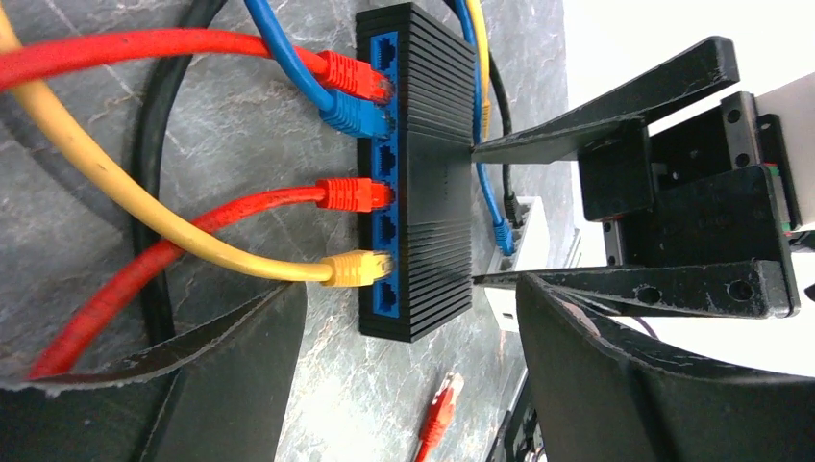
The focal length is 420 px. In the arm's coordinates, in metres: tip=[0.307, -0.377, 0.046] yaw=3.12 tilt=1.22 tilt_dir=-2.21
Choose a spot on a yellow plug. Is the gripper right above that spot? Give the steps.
Yellow plug: pixel (356, 268)
Going straight down, the gripper lands at: (366, 280)
Gap right in the picture: about -0.005 m
Gap up in the picture: about 0.005 m
Picture right, in the arm's axes = (cos(yaw), sin(yaw)) = (cos(3.12), sin(3.12)) = (-1.000, 0.022)
Picture up, in the arm's axes = (-sin(yaw), cos(yaw)) = (-0.022, -1.000)
Move = gap right * picture right + gap up * picture up = -0.005 * (-1.000, 0.022) + 0.005 * (-0.022, -1.000) = (0.005, -0.005) m
Target = tip + move = (0.307, -0.377) + (0.005, -0.005) = (0.312, -0.382) m
Length of the move = sqrt(0.005^2 + (-0.005)^2) = 0.007 m
Lined up (within 0.02 m)? 0.007 < 0.02, so yes
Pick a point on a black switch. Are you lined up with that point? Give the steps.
Black switch: pixel (423, 173)
Going straight down, the gripper lands at: (366, 280)
Gap right in the picture: about 0.031 m
Gap up in the picture: about 0.044 m
Picture right, in the arm's axes = (cos(yaw), sin(yaw)) = (cos(3.12), sin(3.12)) = (-1.000, 0.022)
Picture up, in the arm's axes = (-sin(yaw), cos(yaw)) = (-0.022, -1.000)
Move = gap right * picture right + gap up * picture up = 0.031 * (-1.000, 0.022) + 0.044 * (-0.022, -1.000) = (-0.032, -0.043) m
Target = tip + move = (0.307, -0.377) + (-0.032, -0.043) = (0.275, -0.420) m
Length of the move = sqrt((-0.032)^2 + (-0.043)^2) = 0.054 m
Lined up (within 0.02 m)? 0.054 >= 0.02, so no
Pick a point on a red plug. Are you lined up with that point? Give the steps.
Red plug: pixel (351, 192)
Going straight down, the gripper lands at: (366, 280)
Gap right in the picture: about -0.006 m
Gap up in the picture: about 0.033 m
Picture right, in the arm's axes = (cos(yaw), sin(yaw)) = (cos(3.12), sin(3.12)) = (-1.000, 0.022)
Picture up, in the arm's axes = (-sin(yaw), cos(yaw)) = (-0.022, -1.000)
Move = gap right * picture right + gap up * picture up = -0.006 * (-1.000, 0.022) + 0.033 * (-0.022, -1.000) = (0.005, -0.033) m
Target = tip + move = (0.307, -0.377) + (0.005, -0.033) = (0.312, -0.410) m
Length of the move = sqrt(0.005^2 + (-0.033)^2) = 0.033 m
Lined up (within 0.02 m)? 0.033 >= 0.02, so no
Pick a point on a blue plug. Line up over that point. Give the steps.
Blue plug: pixel (356, 115)
Going straight down, the gripper lands at: (366, 280)
Gap right in the picture: about -0.006 m
Gap up in the picture: about 0.061 m
Picture right, in the arm's axes = (cos(yaw), sin(yaw)) = (cos(3.12), sin(3.12)) = (-1.000, 0.022)
Picture up, in the arm's axes = (-sin(yaw), cos(yaw)) = (-0.022, -1.000)
Move = gap right * picture right + gap up * picture up = -0.006 * (-1.000, 0.022) + 0.061 * (-0.022, -1.000) = (0.005, -0.061) m
Target = tip + move = (0.307, -0.377) + (0.005, -0.061) = (0.312, -0.438) m
Length of the move = sqrt(0.005^2 + (-0.061)^2) = 0.061 m
Lined up to begin with (within 0.02 m)? 0.061 >= 0.02, so no
